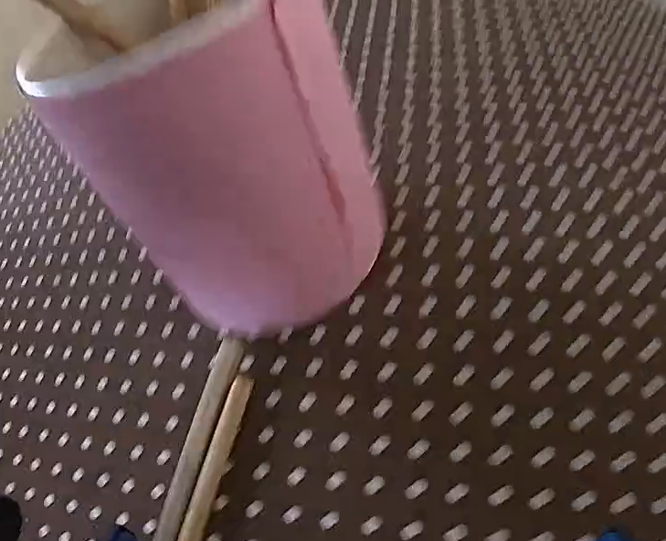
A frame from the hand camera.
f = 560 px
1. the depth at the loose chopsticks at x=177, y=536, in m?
The camera sees the loose chopsticks at x=177, y=536 at a depth of 0.140 m.
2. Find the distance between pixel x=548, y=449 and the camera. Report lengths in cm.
Relative to the camera, pixel x=548, y=449 sits at a depth of 13.6 cm.
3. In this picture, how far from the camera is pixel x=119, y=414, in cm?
Seen from the camera, pixel x=119, y=414 lies at a depth of 17.4 cm.
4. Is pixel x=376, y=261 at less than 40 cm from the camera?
yes
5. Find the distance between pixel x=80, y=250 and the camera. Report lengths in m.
Relative to the camera, pixel x=80, y=250 sits at a depth of 0.225 m.
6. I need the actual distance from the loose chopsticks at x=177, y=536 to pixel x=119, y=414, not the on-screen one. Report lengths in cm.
The loose chopsticks at x=177, y=536 and pixel x=119, y=414 sit about 5.1 cm from each other.
